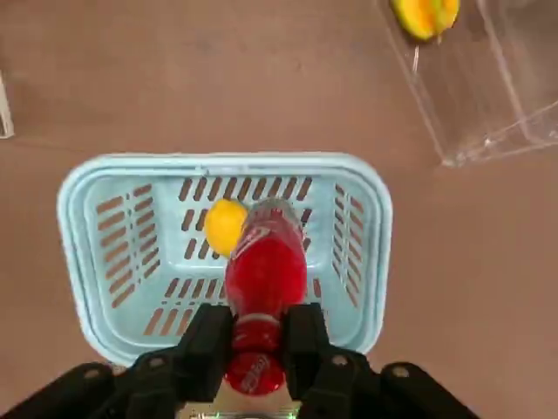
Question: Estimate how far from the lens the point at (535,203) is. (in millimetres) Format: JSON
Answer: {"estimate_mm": 497}

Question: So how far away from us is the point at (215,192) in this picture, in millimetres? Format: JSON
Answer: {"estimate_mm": 496}

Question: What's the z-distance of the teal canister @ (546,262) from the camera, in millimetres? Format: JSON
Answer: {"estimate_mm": null}

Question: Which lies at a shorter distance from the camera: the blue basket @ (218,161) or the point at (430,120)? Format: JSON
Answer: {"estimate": "blue basket @ (218,161)"}

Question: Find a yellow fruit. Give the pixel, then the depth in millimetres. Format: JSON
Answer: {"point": [224, 225], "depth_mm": 453}

